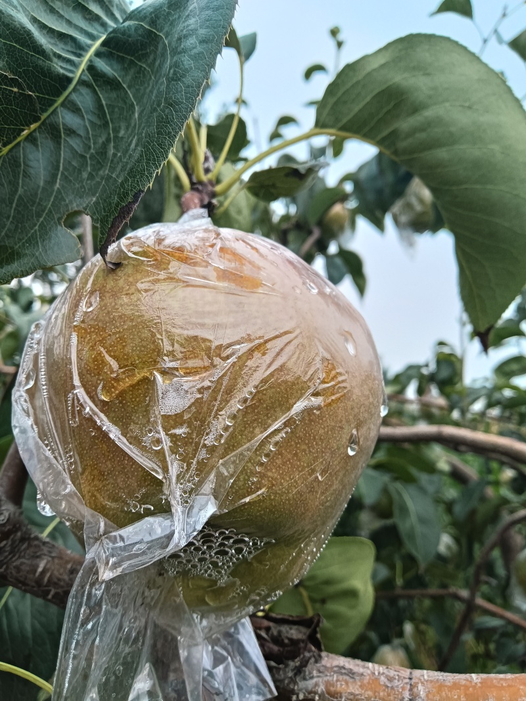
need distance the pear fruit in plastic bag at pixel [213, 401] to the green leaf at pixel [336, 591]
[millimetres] 112 mm.
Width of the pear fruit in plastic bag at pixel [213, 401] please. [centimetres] 8.9 cm.
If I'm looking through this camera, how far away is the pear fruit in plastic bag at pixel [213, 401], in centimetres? 18.2 cm.
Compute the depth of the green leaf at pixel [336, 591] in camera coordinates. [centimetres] 26.4 cm.
